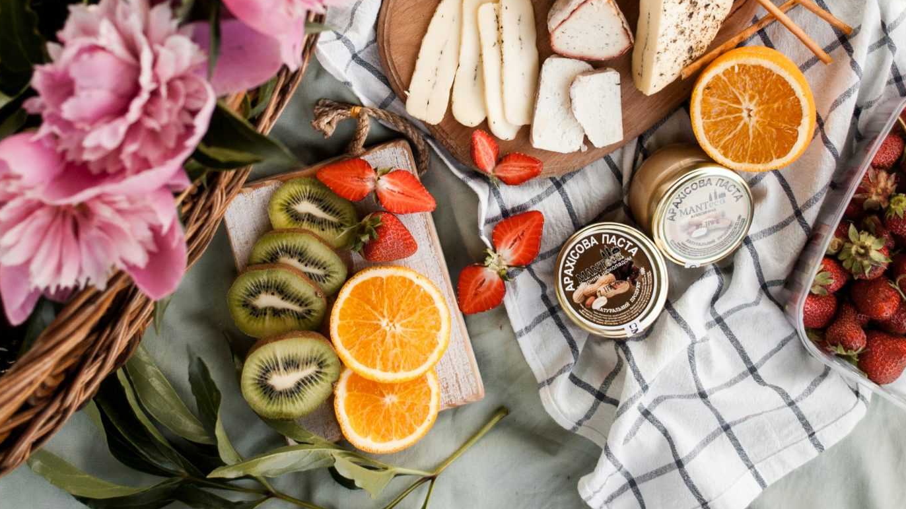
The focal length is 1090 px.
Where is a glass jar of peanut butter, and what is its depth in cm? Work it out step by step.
Position in the image: (691, 205)
Opposite edges: (642, 163), (736, 247)
Span in pixels = sqrt((736 - 642)^2 + (247 - 163)^2) = 126 px
Actual span: about 7.8 cm
Distance from the camera = focal length * actual span / span in pixels = 1090 * 7.8 / 126 = 67.5 cm
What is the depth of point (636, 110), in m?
0.705
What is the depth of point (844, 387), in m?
0.705
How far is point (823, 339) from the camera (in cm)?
69.5
